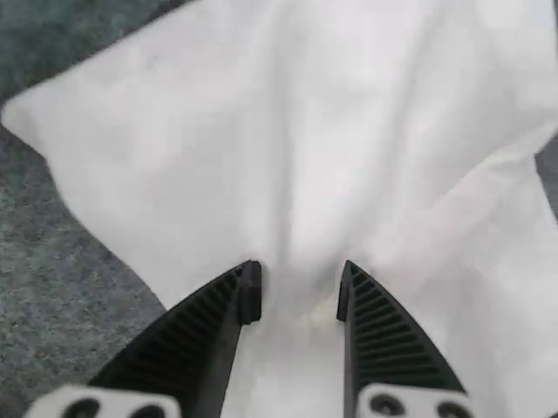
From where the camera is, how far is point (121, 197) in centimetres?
13.4

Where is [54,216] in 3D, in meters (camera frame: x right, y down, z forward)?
(-0.085, 0.003, 0.144)

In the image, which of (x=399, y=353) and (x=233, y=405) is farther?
(x=233, y=405)

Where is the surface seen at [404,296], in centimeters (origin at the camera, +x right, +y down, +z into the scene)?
(4.4, 3.3, 14.8)

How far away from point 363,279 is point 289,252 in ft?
0.097

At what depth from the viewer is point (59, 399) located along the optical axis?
0.230ft

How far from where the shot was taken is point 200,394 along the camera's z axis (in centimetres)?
8.0

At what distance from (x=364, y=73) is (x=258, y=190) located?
0.174 ft

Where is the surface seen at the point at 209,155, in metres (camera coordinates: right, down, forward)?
(-0.026, -0.018, 0.134)

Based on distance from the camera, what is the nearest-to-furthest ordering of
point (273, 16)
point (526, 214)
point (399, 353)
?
point (399, 353), point (273, 16), point (526, 214)

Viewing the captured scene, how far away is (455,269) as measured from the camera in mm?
148

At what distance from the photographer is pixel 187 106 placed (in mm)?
130

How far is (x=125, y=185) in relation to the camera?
0.133m

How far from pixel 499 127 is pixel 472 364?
88 mm

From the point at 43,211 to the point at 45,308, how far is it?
0.039 metres

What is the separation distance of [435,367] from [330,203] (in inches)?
2.59

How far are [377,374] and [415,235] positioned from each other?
71mm

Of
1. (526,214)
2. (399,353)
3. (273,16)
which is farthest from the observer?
(526,214)

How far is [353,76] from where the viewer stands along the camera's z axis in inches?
5.16

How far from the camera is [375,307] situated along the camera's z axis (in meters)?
0.107

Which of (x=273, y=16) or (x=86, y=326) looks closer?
(x=273, y=16)

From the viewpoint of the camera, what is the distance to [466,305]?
0.490 feet
